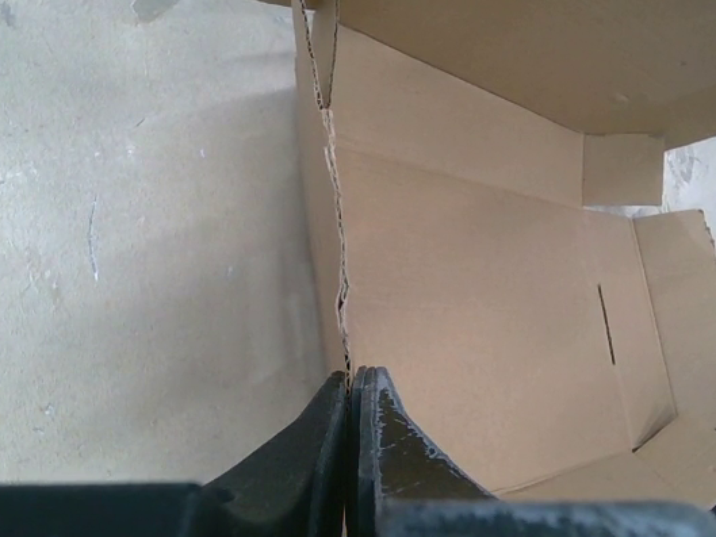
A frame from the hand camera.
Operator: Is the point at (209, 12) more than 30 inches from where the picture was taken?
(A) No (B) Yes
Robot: (A)
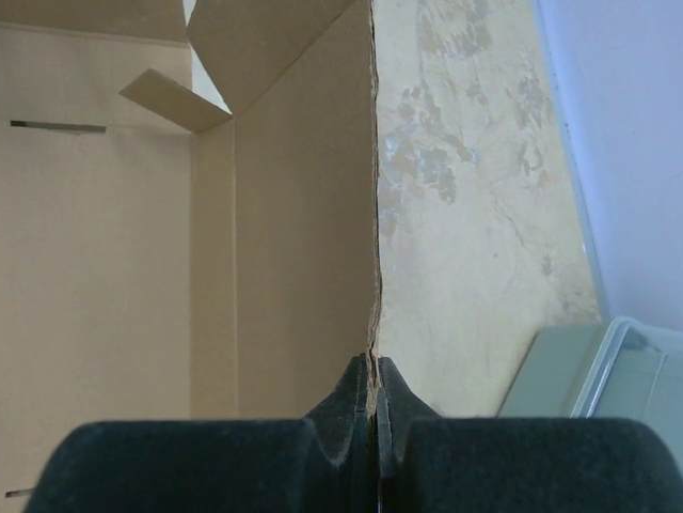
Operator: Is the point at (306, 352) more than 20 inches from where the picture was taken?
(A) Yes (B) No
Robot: (B)
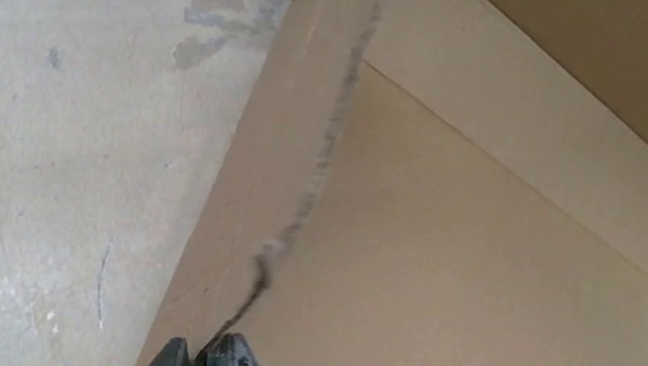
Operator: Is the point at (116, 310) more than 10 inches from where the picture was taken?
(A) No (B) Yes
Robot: (A)
